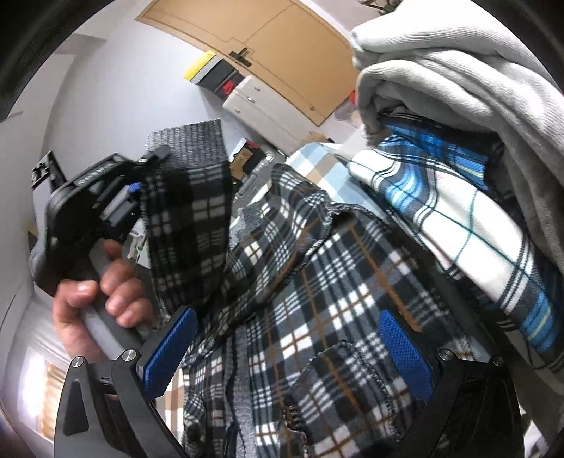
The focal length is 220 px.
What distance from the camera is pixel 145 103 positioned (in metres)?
1.200

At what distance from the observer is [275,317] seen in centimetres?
26.6

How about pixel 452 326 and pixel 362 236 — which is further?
pixel 362 236

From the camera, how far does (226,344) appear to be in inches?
12.16

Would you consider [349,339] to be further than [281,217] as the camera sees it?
No

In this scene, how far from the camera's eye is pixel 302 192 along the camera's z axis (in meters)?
0.313

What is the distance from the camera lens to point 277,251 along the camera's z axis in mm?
311

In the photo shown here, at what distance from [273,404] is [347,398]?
0.100 m

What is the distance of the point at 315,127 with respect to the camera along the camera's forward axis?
129.4 centimetres

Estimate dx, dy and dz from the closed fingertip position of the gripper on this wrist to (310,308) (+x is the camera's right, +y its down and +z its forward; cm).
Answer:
(2.2, 3.8, 10.3)

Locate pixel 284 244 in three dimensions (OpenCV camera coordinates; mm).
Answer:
(-8, 3, 303)

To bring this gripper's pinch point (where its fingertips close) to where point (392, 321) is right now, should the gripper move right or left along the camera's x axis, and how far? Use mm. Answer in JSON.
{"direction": "right", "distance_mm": 49}

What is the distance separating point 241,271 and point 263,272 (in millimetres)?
58

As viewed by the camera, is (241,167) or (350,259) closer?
(350,259)

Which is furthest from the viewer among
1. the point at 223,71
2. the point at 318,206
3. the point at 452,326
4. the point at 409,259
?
the point at 223,71

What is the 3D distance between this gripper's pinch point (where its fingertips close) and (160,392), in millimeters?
91

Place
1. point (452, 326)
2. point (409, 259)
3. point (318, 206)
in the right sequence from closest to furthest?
1. point (452, 326)
2. point (409, 259)
3. point (318, 206)

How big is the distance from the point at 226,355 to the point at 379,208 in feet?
0.994

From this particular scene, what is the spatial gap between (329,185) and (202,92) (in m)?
1.621

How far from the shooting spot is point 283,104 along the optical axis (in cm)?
115.8

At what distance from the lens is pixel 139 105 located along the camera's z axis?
1189mm

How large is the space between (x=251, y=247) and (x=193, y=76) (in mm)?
1308

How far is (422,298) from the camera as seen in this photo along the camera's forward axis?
150 mm

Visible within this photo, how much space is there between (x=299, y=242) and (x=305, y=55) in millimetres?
1795

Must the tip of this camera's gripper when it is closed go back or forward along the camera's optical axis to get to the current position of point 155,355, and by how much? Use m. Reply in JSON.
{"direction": "back", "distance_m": 0.068}

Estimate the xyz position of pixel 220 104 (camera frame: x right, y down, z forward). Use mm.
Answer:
(-547, -1084, 1396)

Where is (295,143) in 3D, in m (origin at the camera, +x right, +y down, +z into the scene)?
(0.041, -0.649, 1.337)
